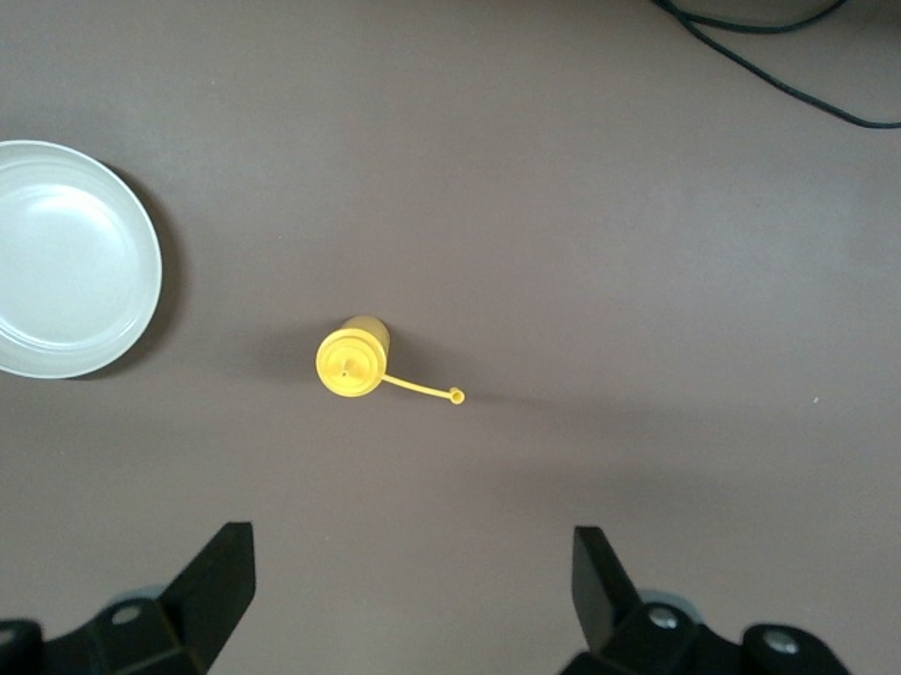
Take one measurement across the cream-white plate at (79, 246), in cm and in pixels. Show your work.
True size ≈ 18.7 cm
Edge pixels: (80, 153), (80, 374)
Size in pixels = 374 − 153 = 221 px
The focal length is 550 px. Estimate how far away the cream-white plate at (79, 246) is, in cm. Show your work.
Depth = focal length × true size ÷ size in pixels = 550 × 18.7 ÷ 221 = 46.5 cm
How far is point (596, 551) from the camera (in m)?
0.130
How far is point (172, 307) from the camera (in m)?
0.491
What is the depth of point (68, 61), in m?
0.457
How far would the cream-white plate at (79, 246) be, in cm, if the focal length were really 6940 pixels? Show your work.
Depth = focal length × true size ÷ size in pixels = 6940 × 18.7 ÷ 221 = 587.2 cm
